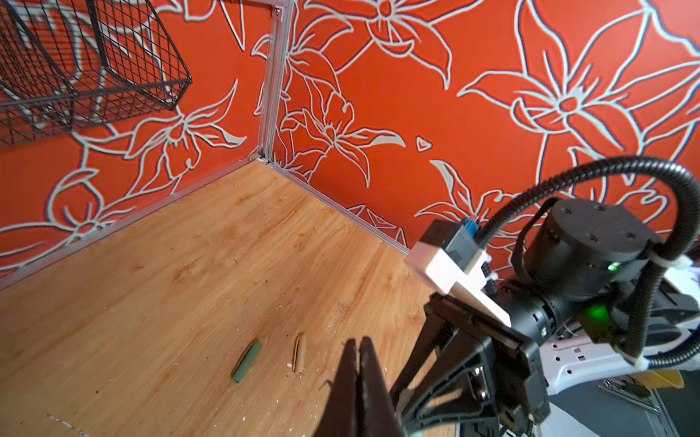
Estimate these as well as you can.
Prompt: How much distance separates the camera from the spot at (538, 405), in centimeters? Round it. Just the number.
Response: 18

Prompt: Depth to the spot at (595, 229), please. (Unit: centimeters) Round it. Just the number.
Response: 19

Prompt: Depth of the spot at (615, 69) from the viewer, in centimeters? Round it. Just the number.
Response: 43

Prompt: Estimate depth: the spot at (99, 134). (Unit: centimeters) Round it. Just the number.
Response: 40

